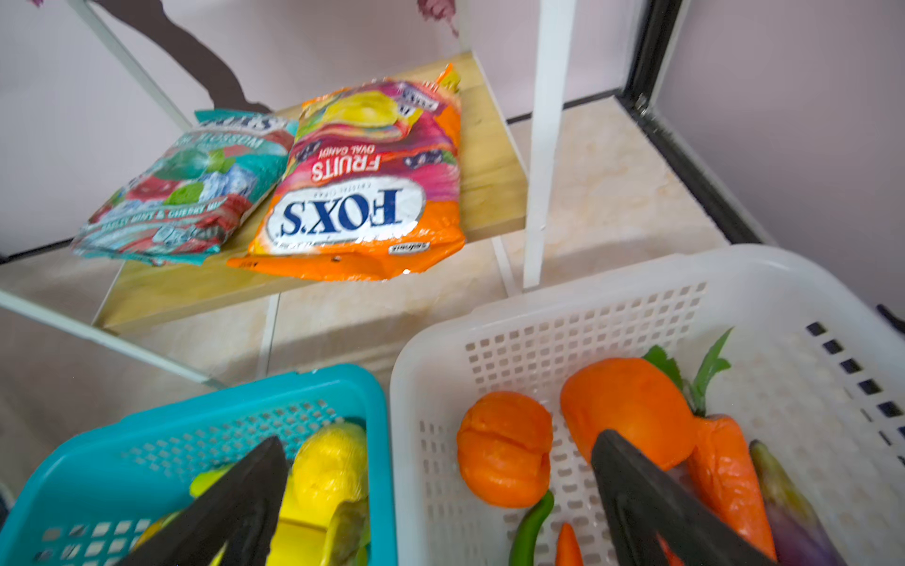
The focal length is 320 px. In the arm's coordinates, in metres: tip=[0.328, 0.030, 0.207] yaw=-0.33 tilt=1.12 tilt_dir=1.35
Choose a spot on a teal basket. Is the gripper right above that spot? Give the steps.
Teal basket: pixel (118, 476)
Where the gripper would land: (482, 485)
Error right in the image ~ -0.281 m
Error up in the image ~ 0.012 m
Image right, in the arm's axes = (cos(yaw), sin(yaw)) = (cos(-0.33), sin(-0.33)) = (0.946, -0.324)
Image up, in the arm's axes = (-sin(yaw), cos(yaw)) = (0.324, 0.946)
Move = error right * image right + error up * image up = -0.281 * (0.946, -0.324) + 0.012 * (0.324, 0.946) = (-0.262, 0.102) m
New position = tip + move = (0.328, 0.030) + (-0.262, 0.102) = (0.066, 0.132) m
Distance to move = sqrt((-0.262)**2 + 0.102**2) = 0.281 m
Lined up (within 0.02 m)? 0.281 >= 0.02, so no
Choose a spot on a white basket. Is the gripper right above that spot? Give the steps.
White basket: pixel (812, 387)
Where the gripper would land: (482, 485)
Error right in the image ~ 0.198 m
Error up in the image ~ 0.040 m
Image right, in the arm's axes = (cos(yaw), sin(yaw)) = (cos(-0.33), sin(-0.33)) = (0.946, -0.324)
Image up, in the arm's axes = (-sin(yaw), cos(yaw)) = (0.324, 0.946)
Move = error right * image right + error up * image up = 0.198 * (0.946, -0.324) + 0.040 * (0.324, 0.946) = (0.200, -0.026) m
New position = tip + move = (0.328, 0.030) + (0.200, -0.026) = (0.528, 0.004) m
Distance to move = sqrt(0.200**2 + (-0.026)**2) = 0.202 m
Lined up (within 0.02 m)? 0.202 >= 0.02, so no
